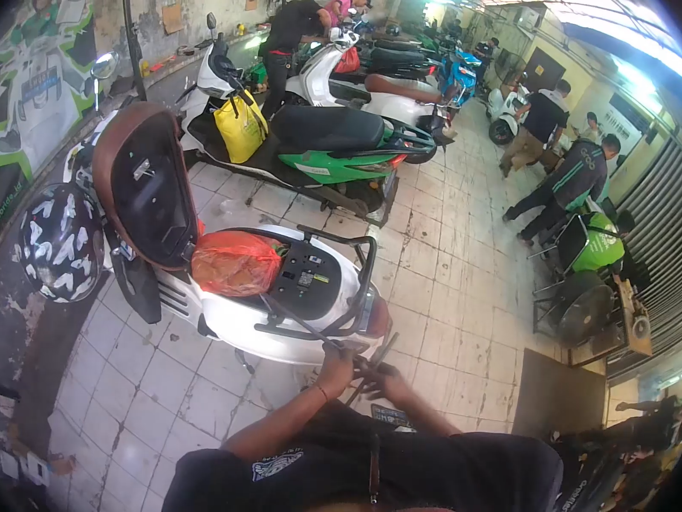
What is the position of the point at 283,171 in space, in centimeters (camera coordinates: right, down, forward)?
(-37.1, -54.5, 161.6)

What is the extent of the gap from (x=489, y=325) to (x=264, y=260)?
5.829 feet

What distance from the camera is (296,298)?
2.575 feet

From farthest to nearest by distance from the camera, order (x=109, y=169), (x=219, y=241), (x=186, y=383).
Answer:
(x=186, y=383) → (x=219, y=241) → (x=109, y=169)

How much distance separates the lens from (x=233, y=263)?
79.7 cm

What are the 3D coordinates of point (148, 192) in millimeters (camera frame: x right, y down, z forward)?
(-572, -188, 612)

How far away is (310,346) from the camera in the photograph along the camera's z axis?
84.2cm

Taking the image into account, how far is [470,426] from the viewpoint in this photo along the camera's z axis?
136.0 cm

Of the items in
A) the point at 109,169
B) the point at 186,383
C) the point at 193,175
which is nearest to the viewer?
the point at 109,169

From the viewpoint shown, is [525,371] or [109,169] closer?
[109,169]

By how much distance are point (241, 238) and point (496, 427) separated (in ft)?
6.624

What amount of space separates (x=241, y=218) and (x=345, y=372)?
1.415 metres

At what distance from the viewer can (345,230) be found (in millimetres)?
1900

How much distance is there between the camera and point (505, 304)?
1.916 metres

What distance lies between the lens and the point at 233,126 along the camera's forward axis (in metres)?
1.409

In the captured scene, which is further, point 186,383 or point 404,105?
point 404,105

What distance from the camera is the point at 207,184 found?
6.382 feet

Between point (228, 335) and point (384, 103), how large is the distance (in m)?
2.113

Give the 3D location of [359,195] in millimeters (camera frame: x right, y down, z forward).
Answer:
(124, -398, 1708)

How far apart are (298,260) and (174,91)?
2.546 meters

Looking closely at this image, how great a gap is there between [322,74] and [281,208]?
1.257 metres

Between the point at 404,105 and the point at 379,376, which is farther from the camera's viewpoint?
the point at 404,105

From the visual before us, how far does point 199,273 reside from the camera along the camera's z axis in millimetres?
751
